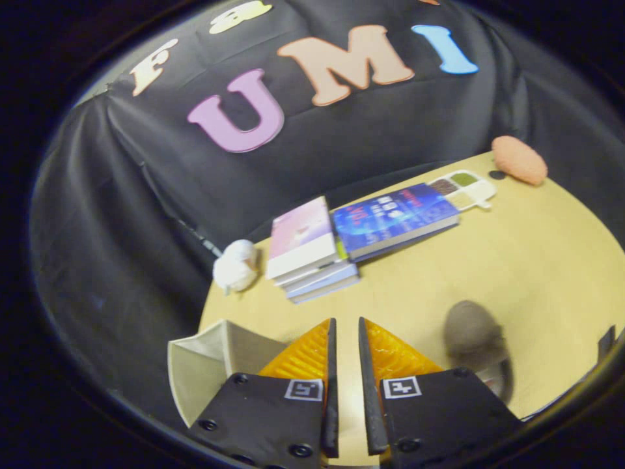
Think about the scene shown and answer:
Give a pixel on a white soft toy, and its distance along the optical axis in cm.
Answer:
(237, 263), 56.4 cm

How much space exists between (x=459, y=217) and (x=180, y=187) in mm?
984

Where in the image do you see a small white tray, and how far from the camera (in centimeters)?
(465,188), 43.4 centimeters

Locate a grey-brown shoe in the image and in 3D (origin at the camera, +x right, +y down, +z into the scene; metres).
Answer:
[475, 338], at (0.206, 0.157, 0.185)

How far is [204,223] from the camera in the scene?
881mm

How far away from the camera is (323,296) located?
43.3 centimetres

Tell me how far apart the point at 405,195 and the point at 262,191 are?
538 millimetres

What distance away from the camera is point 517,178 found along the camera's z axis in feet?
1.212

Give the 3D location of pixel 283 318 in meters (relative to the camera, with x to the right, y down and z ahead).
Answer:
(-0.071, 0.212, 0.443)

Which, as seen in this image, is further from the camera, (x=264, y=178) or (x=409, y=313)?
(x=264, y=178)

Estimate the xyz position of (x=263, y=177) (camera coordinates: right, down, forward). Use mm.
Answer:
(-190, -243, 763)

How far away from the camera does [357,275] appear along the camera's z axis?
1.381 ft

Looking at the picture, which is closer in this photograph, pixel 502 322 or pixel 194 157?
pixel 502 322

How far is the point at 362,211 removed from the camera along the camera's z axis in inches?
19.58

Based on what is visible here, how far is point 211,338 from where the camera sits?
28.9cm

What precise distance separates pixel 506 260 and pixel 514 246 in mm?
46

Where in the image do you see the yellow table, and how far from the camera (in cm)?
(531, 260), 23.3 cm

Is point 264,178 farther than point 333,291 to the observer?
Yes

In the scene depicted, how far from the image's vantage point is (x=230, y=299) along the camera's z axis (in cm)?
59.0

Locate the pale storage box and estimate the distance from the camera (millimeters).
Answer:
(211, 365), 345 millimeters

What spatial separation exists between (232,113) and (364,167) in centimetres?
53.3

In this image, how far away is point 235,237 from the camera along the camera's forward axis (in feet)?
3.117

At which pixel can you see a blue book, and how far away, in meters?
(396, 218), 0.427 meters
